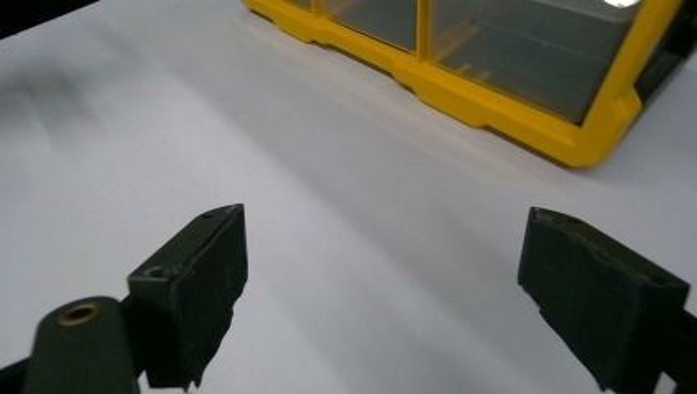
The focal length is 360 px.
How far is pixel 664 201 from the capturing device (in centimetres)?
19.5

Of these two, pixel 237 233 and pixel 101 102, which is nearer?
pixel 237 233

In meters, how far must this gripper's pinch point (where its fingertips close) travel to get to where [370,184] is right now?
0.122

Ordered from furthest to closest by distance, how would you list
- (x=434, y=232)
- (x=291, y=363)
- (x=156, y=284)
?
1. (x=434, y=232)
2. (x=291, y=363)
3. (x=156, y=284)

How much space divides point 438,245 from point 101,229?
22.6 cm

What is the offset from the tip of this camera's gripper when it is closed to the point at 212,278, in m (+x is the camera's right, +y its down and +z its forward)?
(-0.038, 0.011, -0.035)

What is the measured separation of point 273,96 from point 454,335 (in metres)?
0.233

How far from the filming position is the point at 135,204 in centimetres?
25.5

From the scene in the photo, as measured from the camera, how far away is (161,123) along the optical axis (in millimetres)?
306

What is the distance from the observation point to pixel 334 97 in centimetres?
29.2

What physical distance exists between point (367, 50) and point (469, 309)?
0.215 meters

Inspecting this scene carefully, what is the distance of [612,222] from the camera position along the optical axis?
0.193 metres

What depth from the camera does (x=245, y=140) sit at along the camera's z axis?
27.7 cm

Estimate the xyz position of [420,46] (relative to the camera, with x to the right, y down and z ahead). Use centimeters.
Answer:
(5.1, -10.7, 25.4)

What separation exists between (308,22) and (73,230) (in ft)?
0.834

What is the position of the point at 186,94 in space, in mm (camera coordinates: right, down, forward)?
(-148, -94, 328)

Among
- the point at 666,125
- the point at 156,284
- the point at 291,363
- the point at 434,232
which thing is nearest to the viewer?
the point at 156,284

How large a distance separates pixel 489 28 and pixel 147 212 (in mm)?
254

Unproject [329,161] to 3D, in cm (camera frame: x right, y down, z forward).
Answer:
(-1.3, -2.4, 25.0)

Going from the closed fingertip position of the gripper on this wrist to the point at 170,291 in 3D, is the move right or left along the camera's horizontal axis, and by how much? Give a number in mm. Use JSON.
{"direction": "left", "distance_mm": 40}

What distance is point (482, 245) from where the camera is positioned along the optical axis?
19.6cm

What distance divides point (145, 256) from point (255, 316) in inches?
3.52

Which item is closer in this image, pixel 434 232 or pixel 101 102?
pixel 434 232

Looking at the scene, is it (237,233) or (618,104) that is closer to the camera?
(237,233)

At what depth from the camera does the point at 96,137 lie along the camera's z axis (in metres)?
0.310

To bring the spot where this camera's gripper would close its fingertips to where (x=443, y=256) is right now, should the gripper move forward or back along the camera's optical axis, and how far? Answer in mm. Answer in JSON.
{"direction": "forward", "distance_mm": 83}

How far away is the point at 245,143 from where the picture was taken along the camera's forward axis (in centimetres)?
27.5
